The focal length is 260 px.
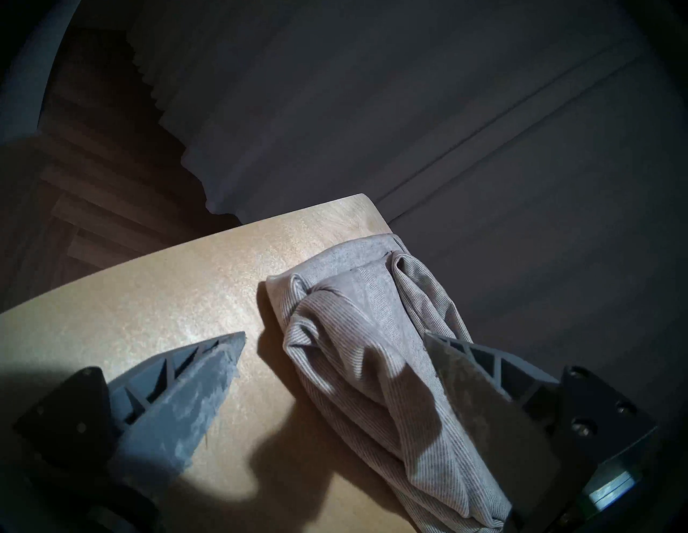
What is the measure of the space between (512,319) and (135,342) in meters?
1.002

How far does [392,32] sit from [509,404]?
93.9cm

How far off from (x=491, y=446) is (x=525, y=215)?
84.5 cm

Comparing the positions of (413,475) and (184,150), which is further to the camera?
(184,150)

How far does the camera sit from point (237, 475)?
9.0cm

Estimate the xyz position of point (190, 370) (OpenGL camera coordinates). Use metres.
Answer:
(-0.044, -0.031, -0.073)

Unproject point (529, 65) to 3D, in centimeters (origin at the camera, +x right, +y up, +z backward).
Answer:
(52.0, 53.9, -56.6)

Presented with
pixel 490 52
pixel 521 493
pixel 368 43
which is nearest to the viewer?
pixel 521 493

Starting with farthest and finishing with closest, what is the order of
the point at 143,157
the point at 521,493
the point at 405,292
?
the point at 143,157 → the point at 405,292 → the point at 521,493

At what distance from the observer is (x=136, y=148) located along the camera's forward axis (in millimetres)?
965

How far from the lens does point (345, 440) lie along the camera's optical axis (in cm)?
12.3

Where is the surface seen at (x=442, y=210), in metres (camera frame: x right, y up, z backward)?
(0.325, 0.169, -0.798)

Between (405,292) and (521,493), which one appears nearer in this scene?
(521,493)

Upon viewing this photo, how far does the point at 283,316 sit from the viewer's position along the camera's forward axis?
127mm

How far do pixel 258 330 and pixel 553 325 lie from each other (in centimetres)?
100.9

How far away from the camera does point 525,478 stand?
0.050 meters

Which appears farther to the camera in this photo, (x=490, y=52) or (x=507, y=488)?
(x=490, y=52)

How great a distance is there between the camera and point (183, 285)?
0.373 ft

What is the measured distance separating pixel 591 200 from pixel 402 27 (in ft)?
2.419

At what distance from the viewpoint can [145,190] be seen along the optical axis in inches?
36.68

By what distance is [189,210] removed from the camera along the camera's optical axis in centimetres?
106.1

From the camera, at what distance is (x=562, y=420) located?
0.047m

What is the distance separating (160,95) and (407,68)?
1147 millimetres
